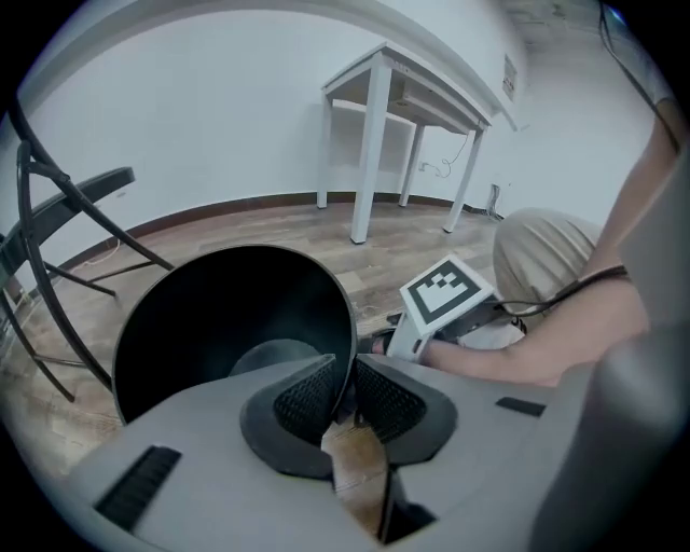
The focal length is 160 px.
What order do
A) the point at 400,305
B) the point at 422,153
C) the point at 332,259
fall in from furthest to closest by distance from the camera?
the point at 422,153
the point at 332,259
the point at 400,305

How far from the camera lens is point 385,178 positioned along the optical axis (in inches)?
47.66

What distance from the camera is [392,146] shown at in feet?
3.419

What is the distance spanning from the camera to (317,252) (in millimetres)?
640

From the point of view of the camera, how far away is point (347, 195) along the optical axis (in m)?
1.182

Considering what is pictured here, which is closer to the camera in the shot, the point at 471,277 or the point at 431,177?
the point at 471,277

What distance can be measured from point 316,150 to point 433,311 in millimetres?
1170

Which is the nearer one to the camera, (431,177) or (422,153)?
(422,153)

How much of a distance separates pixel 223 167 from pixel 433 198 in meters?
1.822

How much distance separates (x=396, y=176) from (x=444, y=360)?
4.890ft

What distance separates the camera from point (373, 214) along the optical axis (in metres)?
1.067

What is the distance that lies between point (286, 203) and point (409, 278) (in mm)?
940

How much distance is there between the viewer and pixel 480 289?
10.2 cm

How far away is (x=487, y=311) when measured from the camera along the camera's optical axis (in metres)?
0.120

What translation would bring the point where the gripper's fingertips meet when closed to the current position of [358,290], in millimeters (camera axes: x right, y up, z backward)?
(32, 8, -393)

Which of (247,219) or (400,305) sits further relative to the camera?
(247,219)

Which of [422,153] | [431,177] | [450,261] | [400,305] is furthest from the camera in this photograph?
[431,177]

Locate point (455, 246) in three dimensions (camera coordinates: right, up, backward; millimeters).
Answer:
(640, 173, -840)

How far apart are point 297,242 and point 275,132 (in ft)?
2.380

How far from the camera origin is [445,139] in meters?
1.117

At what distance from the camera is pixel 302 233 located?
75.6 cm

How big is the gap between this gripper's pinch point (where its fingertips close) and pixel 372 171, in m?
0.607

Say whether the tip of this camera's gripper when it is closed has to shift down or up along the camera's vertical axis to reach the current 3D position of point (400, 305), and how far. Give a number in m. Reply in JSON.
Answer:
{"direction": "down", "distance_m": 0.036}

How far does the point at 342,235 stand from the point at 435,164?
4.312 feet

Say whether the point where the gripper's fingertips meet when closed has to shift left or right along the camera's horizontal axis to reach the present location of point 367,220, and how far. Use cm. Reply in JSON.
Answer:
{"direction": "right", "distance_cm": 8.1}

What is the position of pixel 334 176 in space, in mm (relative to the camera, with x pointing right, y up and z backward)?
(-78, 711, -1056)

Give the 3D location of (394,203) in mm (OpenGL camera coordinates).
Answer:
(432, 652, -1359)
